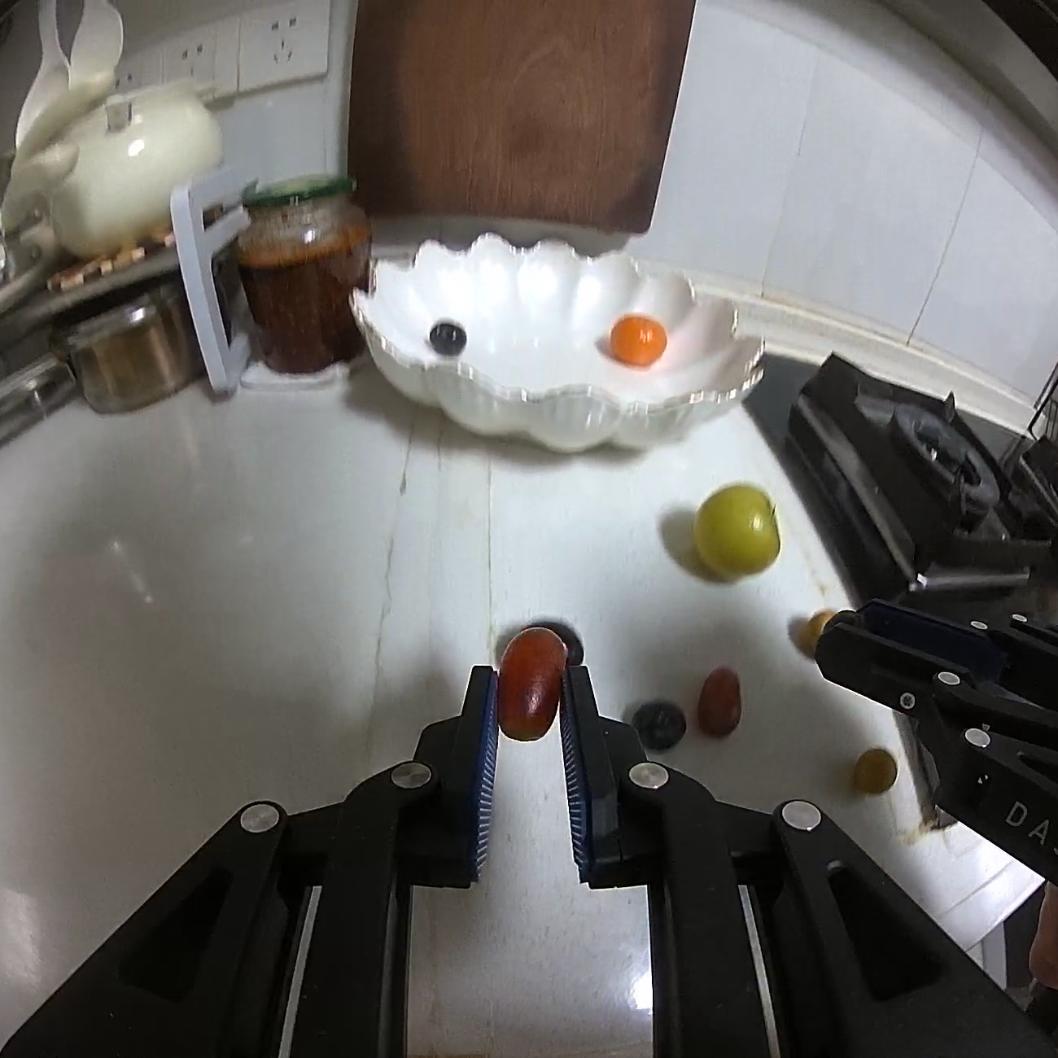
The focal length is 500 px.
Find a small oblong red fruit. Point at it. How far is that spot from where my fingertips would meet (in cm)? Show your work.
Where the fingertips would meet: pixel (526, 683), depth ≈ 13.1 cm
Small oblong red fruit: pixel (531, 682), depth ≈ 11.5 cm
Ahead = object depth - fingertip depth = 11.5 - 13.1 = -1.6 cm
Right of the fingertips ≈ 0.1 cm
Down from the fingertips ≈ -0.4 cm
Total distance = √(ahead² + right² + down²) = √((-1.6)² + 0.1² + (-0.4)²) = 1.7 cm
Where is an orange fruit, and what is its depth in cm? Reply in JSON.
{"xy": [638, 340], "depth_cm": 35.3}
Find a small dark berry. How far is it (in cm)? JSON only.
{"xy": [447, 334], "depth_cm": 33.6}
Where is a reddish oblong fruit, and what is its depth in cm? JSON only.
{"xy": [719, 701], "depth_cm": 19.2}
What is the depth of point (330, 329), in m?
0.317
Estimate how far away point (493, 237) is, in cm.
38.6
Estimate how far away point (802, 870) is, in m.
0.049
